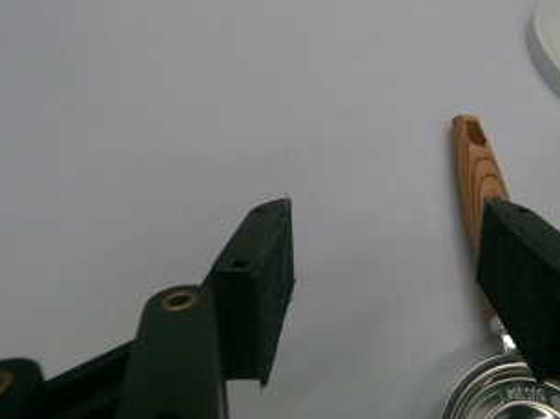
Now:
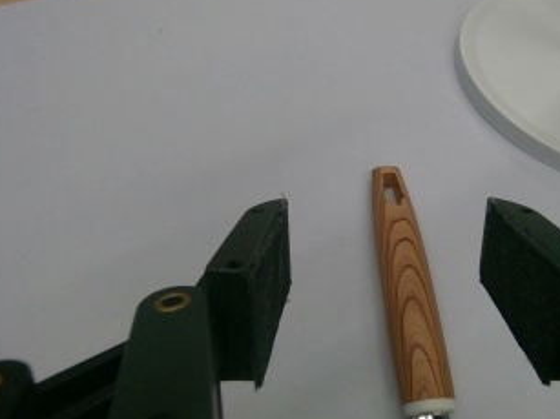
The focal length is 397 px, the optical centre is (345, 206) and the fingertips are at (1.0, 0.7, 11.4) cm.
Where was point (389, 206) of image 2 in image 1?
[473, 147]
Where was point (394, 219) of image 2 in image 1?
[479, 157]
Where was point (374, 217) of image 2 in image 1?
[455, 158]
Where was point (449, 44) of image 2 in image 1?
[522, 28]
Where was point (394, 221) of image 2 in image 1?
[479, 159]
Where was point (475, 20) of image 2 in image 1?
[548, 9]
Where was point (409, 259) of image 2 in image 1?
[496, 191]
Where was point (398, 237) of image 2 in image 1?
[484, 173]
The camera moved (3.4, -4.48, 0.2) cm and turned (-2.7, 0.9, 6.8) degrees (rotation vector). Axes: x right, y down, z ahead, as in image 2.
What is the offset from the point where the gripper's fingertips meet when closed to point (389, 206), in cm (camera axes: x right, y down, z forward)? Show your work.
Match in image 1: (473, 147)
Lens distortion: small
With the camera's turn undone = (473, 147) rotated by (2.7, -0.9, -6.8) degrees = (458, 114)
Shift in y = 114 - 206 = -92 px
Pixels from centre = 114 - 206 = -92 px
Depth = (focal length · move down - pixels from centre · move ahead) / shift = (397 · (-4.48) - (-92) · 0.2) / (-92) = (-1778.56 - (-18.4)) / (-92) = -1760.16 / (-92) = 19.1 cm
Right of the camera = (x - centre x) · depth / focal length = (389 - 345) · 19.1 / 397 = 2.1 cm
Down from the camera = (y - centre y) · depth / focal length = (206 - 206) · 19.1 / 397 = 0.0 cm
Offset = (right, down, depth) - fingertips = (2.1, 0.0, 19.1) - (1.0, 0.7, 11.4) = (1.1, -0.7, 7.7) cm
Between the fingers? no
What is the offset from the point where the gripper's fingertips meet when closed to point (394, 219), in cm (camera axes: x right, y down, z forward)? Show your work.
Match in image 1: (479, 157)
Lens distortion: small
With the camera's turn undone = (479, 157) rotated by (2.7, -0.9, -6.8) degrees = (465, 123)
Shift in y = 123 - 219 = -96 px
Pixels from centre = 123 - 206 = -83 px
Depth = (focal length · move down - pixels from centre · move ahead) / shift = (397 · (-4.48) - (-83) · 0.2) / (-96) = (-1778.56 - (-16.6)) / (-96) = -1761.96 / (-96) = 18.4 cm
Right of the camera = (x - centre x) · depth / focal length = (394 - 345) · 18.4 / 397 = 2.3 cm
Down from the camera = (y - centre y) · depth / focal length = (219 - 206) · 18.4 / 397 = 0.6 cm
Offset = (right, down, depth) - fingertips = (2.3, 0.6, 18.4) - (1.0, 0.7, 11.4) = (1.3, -0.1, 7.0) cm
Between the fingers? no
